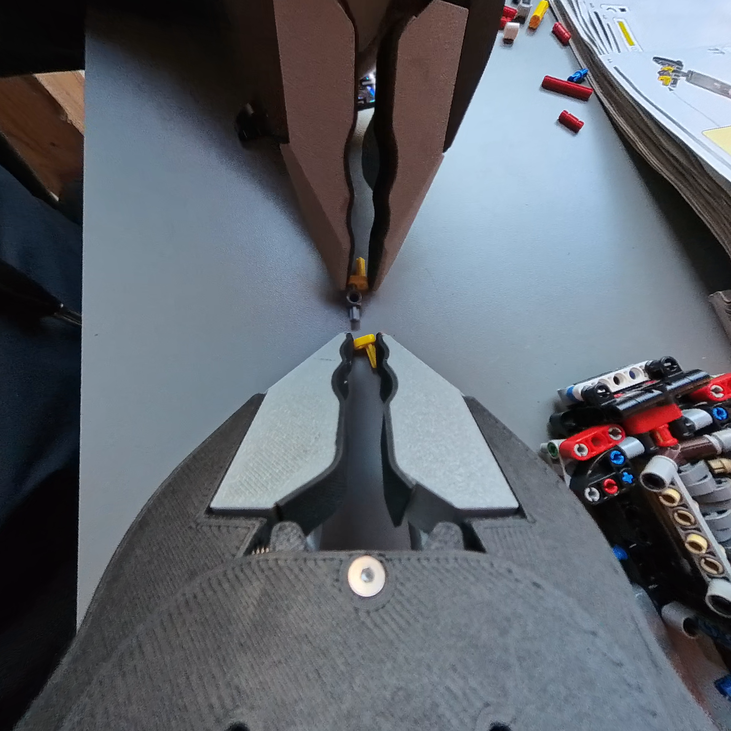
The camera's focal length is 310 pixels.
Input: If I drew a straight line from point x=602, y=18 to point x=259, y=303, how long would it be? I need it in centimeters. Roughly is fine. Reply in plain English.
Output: My estimate is 29 cm.
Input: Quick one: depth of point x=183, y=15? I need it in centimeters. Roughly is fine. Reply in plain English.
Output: The depth is 21 cm.
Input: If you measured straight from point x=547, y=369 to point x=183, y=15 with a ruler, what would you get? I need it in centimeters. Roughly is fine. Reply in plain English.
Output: About 33 cm.
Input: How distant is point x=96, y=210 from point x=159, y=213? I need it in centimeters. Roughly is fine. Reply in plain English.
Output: It's about 3 cm.
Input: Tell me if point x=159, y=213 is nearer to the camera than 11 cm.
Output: no
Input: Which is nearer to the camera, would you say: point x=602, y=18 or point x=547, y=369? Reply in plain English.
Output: Point x=547, y=369, I think.
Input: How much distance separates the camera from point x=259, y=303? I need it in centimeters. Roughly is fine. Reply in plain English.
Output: It's roughly 16 cm from the lens.
